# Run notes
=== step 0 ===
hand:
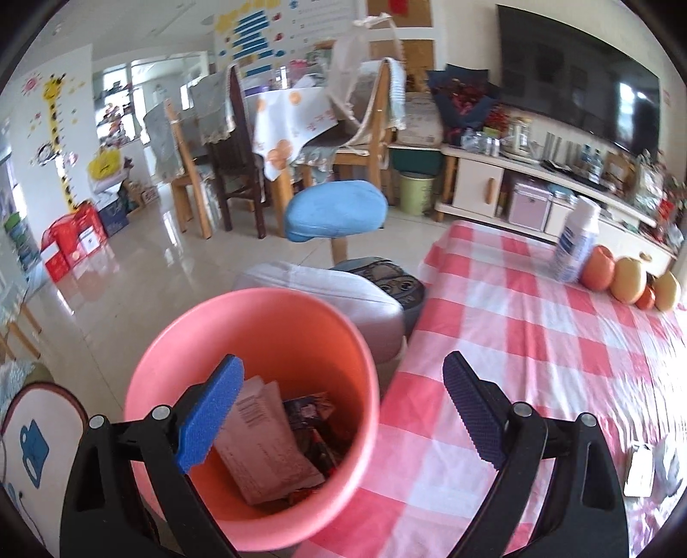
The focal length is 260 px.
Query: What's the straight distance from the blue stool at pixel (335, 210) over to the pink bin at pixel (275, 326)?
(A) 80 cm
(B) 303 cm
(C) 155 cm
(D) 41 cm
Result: D
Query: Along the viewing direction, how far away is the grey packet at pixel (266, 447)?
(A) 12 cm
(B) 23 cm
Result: B
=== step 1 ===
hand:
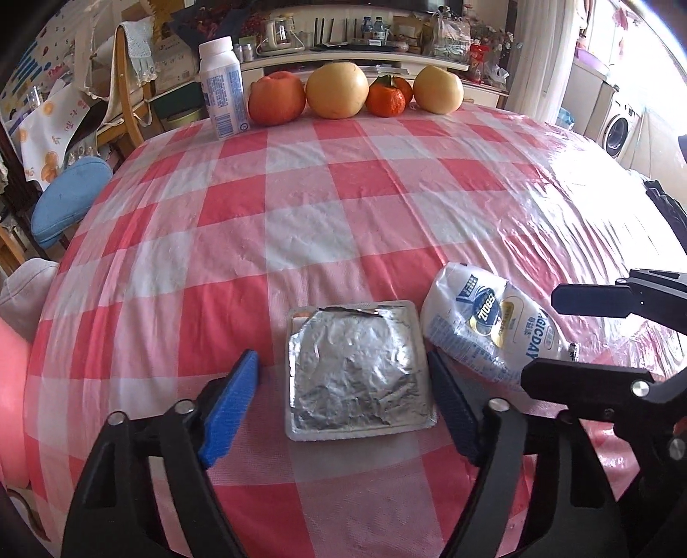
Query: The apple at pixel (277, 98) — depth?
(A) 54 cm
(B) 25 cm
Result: B
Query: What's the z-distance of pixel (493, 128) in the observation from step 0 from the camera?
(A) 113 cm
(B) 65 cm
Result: A
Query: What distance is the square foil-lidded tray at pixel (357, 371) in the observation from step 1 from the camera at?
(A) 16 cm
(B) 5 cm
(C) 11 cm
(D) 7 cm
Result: C
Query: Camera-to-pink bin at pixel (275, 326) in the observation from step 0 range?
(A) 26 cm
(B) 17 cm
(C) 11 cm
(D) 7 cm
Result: A
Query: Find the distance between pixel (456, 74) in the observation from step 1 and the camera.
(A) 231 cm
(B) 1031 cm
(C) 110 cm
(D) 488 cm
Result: C
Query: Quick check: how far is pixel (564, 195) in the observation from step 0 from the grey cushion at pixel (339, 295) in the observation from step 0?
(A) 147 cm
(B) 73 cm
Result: A
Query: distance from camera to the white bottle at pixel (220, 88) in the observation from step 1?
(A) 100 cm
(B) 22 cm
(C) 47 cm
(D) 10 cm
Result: B
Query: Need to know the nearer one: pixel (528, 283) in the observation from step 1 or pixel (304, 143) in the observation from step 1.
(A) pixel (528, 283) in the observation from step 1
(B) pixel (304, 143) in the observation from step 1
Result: A
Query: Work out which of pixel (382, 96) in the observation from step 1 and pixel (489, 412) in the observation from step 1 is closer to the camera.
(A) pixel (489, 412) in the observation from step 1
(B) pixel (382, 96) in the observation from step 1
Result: A
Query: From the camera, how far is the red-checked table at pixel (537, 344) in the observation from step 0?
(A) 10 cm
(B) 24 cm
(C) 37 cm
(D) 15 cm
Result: B
